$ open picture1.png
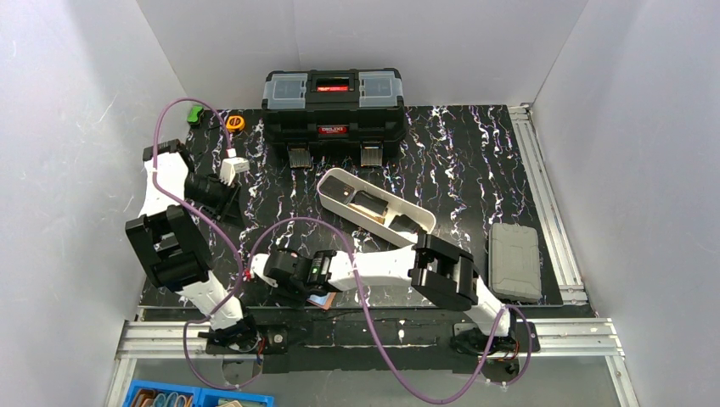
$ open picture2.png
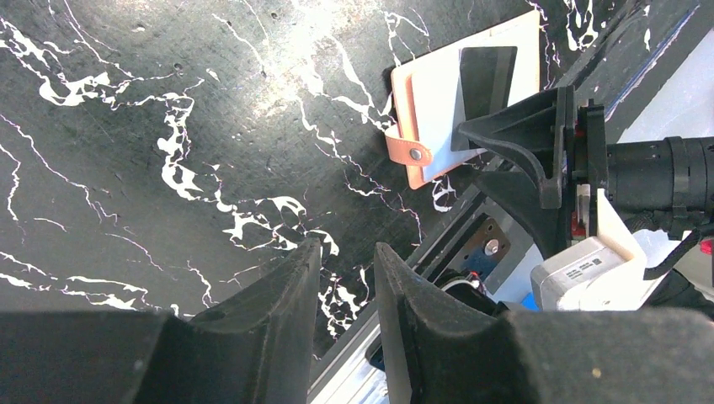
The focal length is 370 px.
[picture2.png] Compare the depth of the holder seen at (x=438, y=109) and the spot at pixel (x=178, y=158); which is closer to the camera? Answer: spot at pixel (x=178, y=158)
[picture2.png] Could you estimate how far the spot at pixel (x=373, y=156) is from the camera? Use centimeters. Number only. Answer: 28.8
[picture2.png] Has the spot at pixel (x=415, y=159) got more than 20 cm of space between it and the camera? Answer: Yep.
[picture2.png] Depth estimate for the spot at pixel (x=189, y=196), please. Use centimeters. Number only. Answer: 23.2
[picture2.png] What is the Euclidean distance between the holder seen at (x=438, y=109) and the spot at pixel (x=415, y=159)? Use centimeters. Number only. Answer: 5.9
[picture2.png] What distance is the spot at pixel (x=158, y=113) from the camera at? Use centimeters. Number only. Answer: 20.7
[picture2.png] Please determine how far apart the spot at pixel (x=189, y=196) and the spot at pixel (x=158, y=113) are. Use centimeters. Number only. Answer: 5.4
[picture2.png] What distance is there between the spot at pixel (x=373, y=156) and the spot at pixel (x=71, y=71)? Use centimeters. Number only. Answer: 19.4
